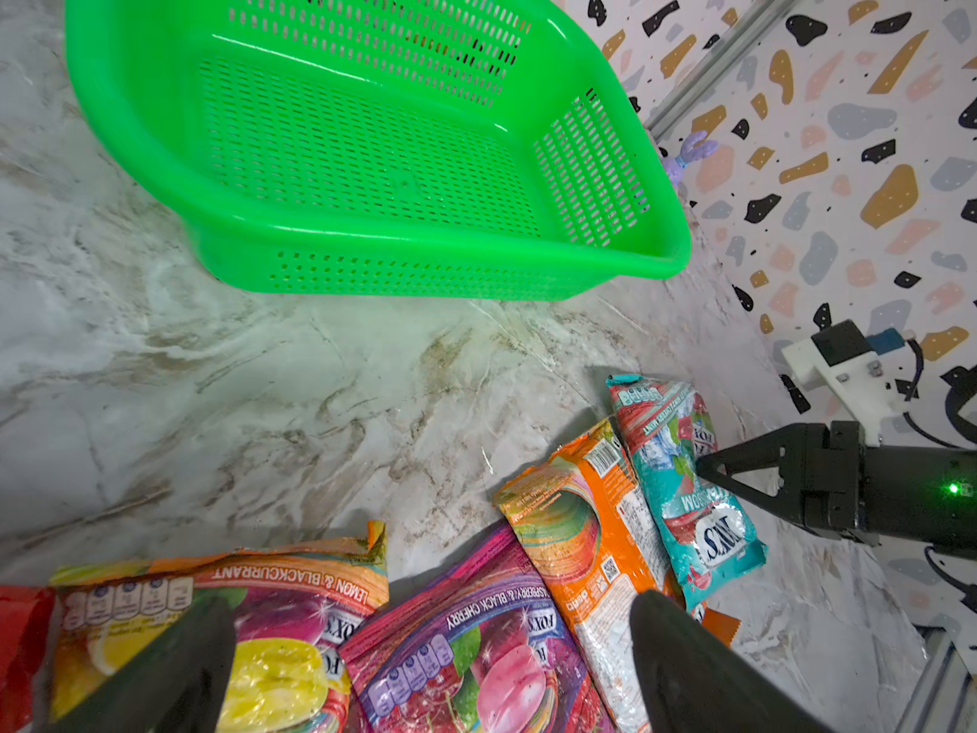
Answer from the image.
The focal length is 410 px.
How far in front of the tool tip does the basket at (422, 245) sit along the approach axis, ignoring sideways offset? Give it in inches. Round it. Approx. 5 in
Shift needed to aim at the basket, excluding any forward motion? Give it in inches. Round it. 0 in left, then 2 in up
